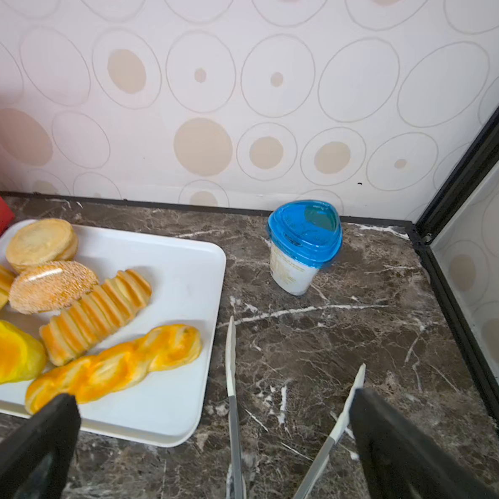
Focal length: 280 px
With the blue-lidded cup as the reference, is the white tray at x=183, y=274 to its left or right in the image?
Left
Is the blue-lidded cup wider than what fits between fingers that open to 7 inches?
No
